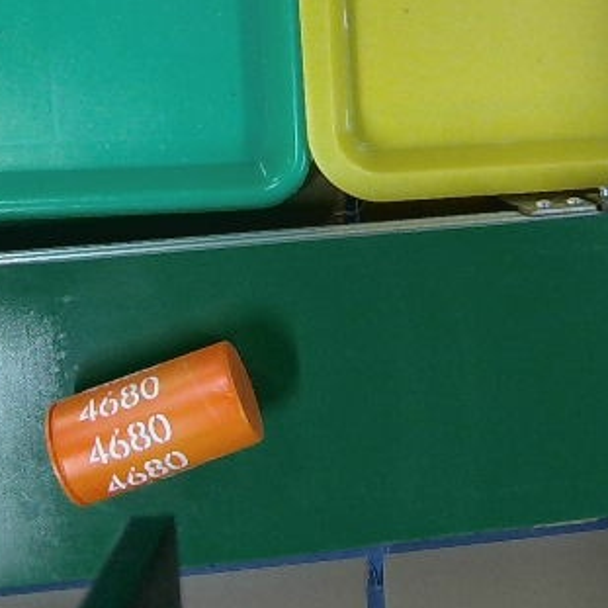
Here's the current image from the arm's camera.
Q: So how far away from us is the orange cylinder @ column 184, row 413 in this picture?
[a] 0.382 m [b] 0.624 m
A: [a]
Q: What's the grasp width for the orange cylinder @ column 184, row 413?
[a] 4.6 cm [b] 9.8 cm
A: [a]
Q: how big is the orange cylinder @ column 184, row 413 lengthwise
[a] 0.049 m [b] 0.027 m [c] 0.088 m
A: [c]
